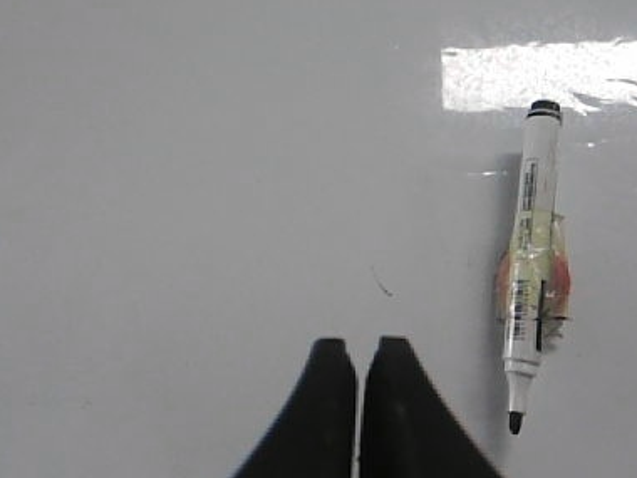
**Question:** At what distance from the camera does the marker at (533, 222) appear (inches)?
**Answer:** 13 in.

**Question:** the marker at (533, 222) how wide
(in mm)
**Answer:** 17 mm.

